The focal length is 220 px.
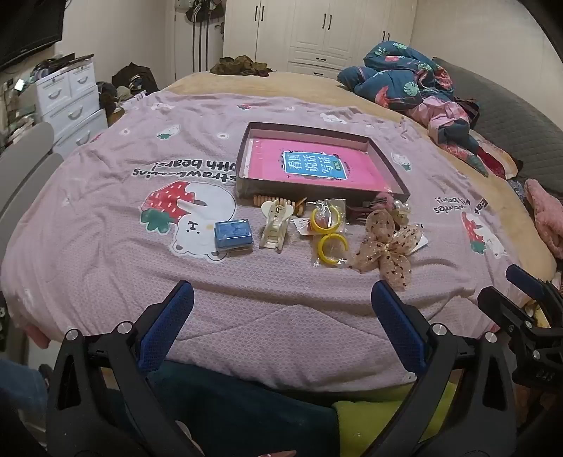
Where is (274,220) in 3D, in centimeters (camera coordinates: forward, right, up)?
(26.6, -0.8, 0.5)

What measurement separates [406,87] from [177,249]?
1.344 m

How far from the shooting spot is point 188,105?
589mm

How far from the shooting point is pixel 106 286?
192mm

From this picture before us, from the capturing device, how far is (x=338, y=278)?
24.5 centimetres

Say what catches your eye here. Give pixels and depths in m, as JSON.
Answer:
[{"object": "spotted tan bow", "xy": [387, 246], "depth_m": 0.269}, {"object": "lilac bedspread", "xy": [106, 246], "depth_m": 0.228}, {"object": "shallow dark box", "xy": [317, 160], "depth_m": 0.433}, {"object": "small blue case", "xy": [234, 234], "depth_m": 0.248}]

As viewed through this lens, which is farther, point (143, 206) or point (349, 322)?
point (143, 206)

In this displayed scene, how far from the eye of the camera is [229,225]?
0.839ft

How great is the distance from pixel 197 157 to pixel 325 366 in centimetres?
40.4

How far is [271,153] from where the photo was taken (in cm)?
43.7

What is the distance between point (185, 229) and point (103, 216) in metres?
0.156

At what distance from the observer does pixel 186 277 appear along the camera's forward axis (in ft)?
0.715

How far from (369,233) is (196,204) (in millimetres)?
253

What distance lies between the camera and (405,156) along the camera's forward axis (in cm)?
50.2

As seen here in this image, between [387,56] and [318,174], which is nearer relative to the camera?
[318,174]

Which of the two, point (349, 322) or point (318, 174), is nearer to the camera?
point (349, 322)

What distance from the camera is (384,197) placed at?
12.49 inches

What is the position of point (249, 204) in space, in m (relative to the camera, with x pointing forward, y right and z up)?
(0.329, -0.049, 0.030)
